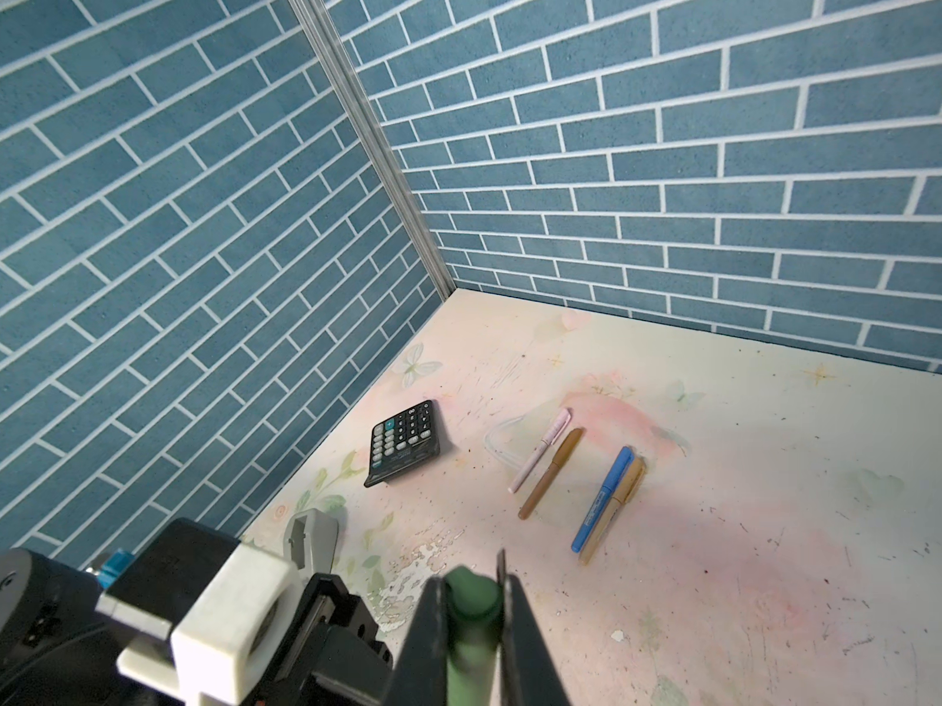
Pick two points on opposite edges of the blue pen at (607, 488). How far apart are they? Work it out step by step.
True size ≈ 13.8 cm
Edges: (572, 549), (631, 448)
Size in pixels = √((631 - 572)² + (549 - 448)²) = 117 px
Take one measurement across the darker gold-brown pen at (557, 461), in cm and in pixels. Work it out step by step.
True size ≈ 14.2 cm
Edges: (521, 519), (579, 427)
Size in pixels = √((579 - 521)² + (519 - 427)²) = 109 px
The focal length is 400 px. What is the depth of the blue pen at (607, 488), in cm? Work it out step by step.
Depth = focal length × true size / size in pixels = 400 × 13.8 / 117 = 47.2 cm
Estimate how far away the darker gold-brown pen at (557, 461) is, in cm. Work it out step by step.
Depth = focal length × true size / size in pixels = 400 × 14.2 / 109 = 52.1 cm
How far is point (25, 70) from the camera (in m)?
0.441
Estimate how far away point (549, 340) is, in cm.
69.4
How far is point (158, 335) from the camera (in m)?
0.580
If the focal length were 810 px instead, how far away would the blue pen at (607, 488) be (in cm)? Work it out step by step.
Depth = focal length × true size / size in pixels = 810 × 13.8 / 117 = 95.5 cm
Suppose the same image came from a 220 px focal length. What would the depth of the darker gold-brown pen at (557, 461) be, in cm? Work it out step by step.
Depth = focal length × true size / size in pixels = 220 × 14.2 / 109 = 28.7 cm
